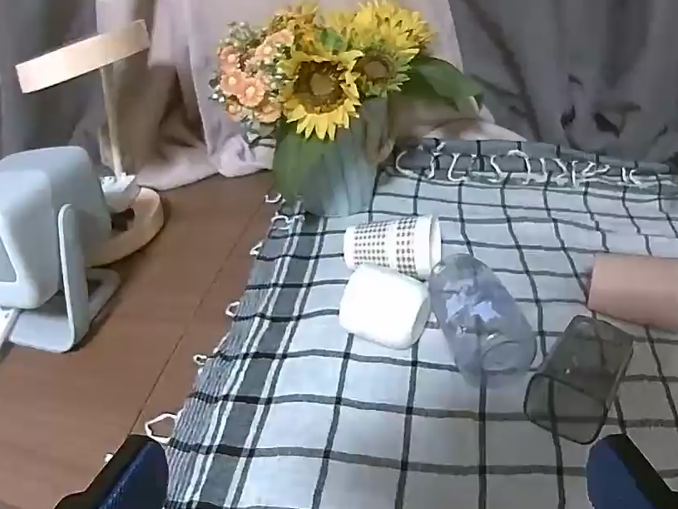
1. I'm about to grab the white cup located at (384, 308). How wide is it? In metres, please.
around 0.077 m
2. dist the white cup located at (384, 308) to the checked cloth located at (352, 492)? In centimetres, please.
around 16.1 cm
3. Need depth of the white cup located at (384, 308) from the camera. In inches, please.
around 17.4 in
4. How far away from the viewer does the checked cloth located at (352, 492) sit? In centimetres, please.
around 35.4 cm
